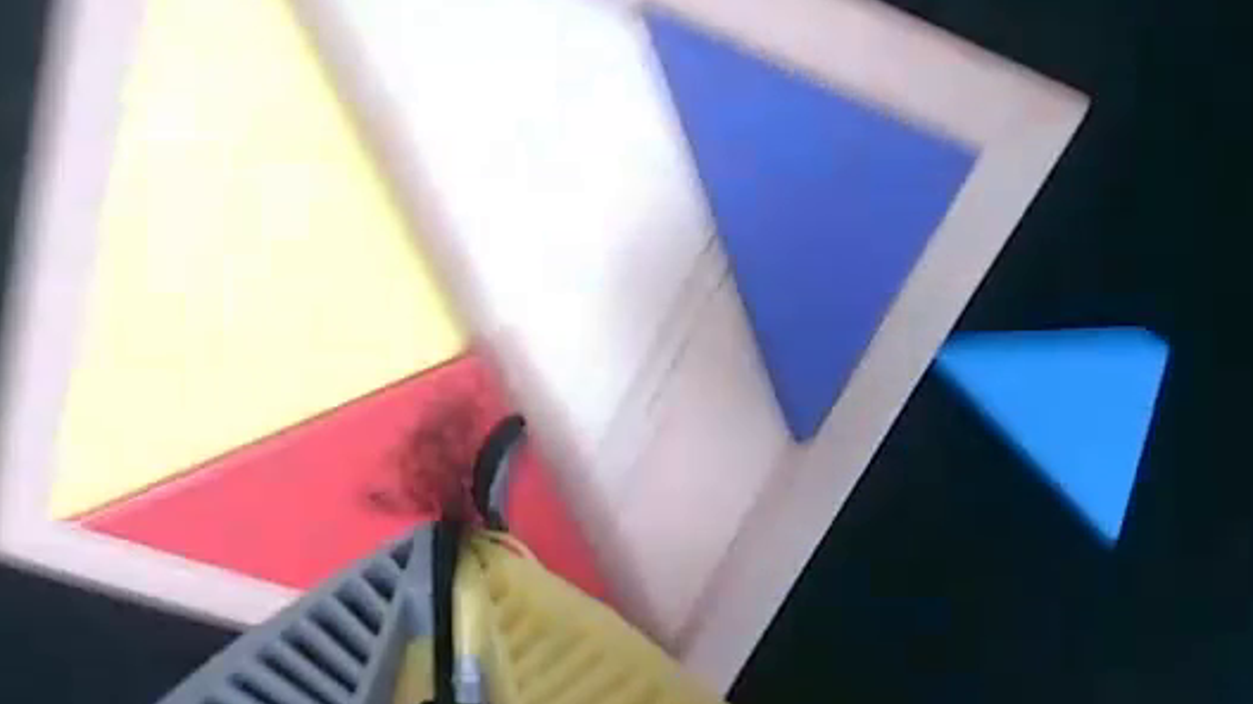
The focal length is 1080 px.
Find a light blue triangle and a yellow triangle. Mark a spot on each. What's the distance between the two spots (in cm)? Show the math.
Light blue triangle: at (1063, 410), depth ≈ 16.5 cm
Yellow triangle: at (246, 265), depth ≈ 15.5 cm
Difference in the image plane ≈ 12.4 cm
Depth difference = 16.5 - 15.5 = 1.0 cm
Straight-line distance = √(difference in the image plane² + depth difference²) = √(12.4² + 1.0²) = 12.4 cm
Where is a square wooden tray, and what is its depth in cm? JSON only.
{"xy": [1016, 132], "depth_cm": 14.7}
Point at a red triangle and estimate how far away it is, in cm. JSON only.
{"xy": [341, 491], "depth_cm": 17.2}
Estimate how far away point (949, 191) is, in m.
0.149
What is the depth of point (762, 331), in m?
0.160
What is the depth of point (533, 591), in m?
0.116
